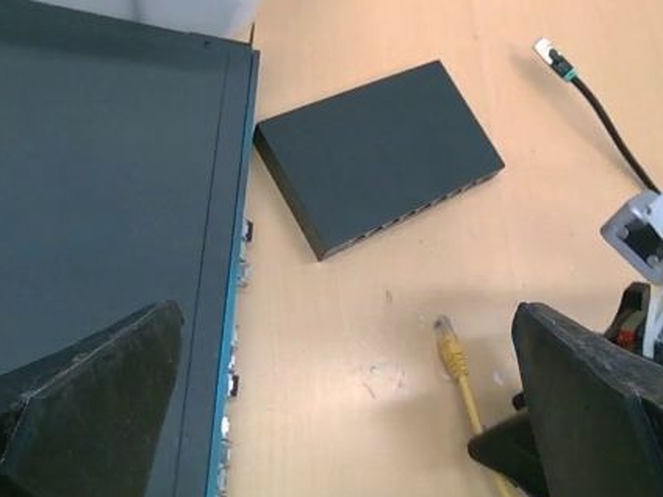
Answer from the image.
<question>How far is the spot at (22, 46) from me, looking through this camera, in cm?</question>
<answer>36.4 centimeters</answer>
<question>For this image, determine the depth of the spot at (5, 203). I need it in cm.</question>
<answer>33.1 centimeters</answer>
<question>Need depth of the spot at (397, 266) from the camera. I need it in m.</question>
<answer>0.423 meters</answer>
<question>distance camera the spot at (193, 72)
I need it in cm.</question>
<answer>38.6 centimeters</answer>
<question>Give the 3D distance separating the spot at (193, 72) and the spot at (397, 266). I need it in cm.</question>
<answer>18.4 centimeters</answer>
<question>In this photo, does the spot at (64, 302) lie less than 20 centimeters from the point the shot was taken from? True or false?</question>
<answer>False</answer>
